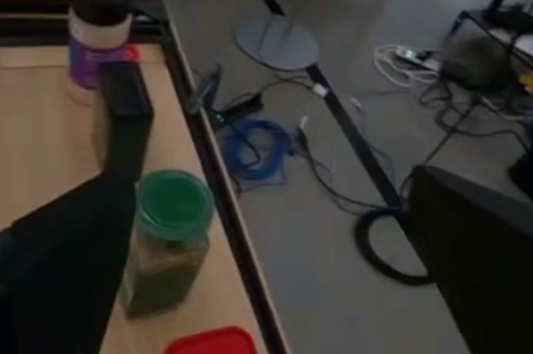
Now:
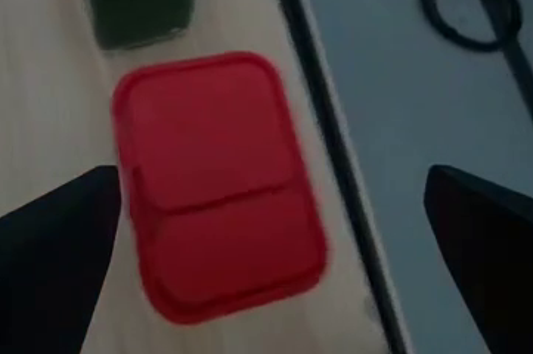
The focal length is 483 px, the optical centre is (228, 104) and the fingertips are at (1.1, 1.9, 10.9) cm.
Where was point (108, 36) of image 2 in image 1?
[135, 310]
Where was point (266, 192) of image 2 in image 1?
out of view
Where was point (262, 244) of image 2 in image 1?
out of view
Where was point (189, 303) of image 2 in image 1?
out of view
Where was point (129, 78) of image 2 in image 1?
[169, 349]
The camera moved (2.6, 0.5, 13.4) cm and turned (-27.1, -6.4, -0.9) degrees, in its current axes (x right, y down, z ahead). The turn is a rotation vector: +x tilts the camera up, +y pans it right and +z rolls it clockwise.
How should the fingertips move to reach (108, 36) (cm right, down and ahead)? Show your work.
In image 1: (135, 310)
Lens distortion: small
Corrected for the turn = (135, 310) rotated by (27.1, 6.4, 0.9) degrees = (195, 68)
Parallax in x = 195 - 108 = 87 px
Pixels from centre = 195 - 228 = -33 px
Depth = (focal length × move right - pixels from centre × move ahead) / parallax = (483 × 2.6 - (-33) × 13.4) / 87 = (1255.8 - (-442.2)) / 87 = 1698 / 87 = 19.5 cm
Right of the camera = (x - centre x) × depth / focal length = (108 - 228) × 19.5 / 483 = -4.8 cm
Down from the camera = (y - centre y) × depth / focal length = (36 - 104) × 19.5 / 483 = -2.7 cm
From the fingertips = (right, down, depth) - fingertips = (-4.8, -2.7, 19.5) - (1.1, 1.9, 10.9) = (-5.9, -4.6, 8.6) cm
Would closing now pinch that exact spot? no
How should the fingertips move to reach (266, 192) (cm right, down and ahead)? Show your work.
In image 1: out of view, so can't triangulate
Estimated depth ≈ 12.5 cm
Right of the camera = (x - centre x) × depth / focal length = (266 - 228) × 12.5 / 483 = 1.0 cm
Down from the camera = (y - centre y) × depth / focal length = (192 - 104) × 12.5 / 483 = 2.3 cm
From the fingertips = (right, down, depth) - fingertips = (1.0, 2.3, 12.5) - (1.1, 1.9, 10.9) = (-0.1, 0.4, 1.6) cm
Would closing now pinch that exact spot? maybe
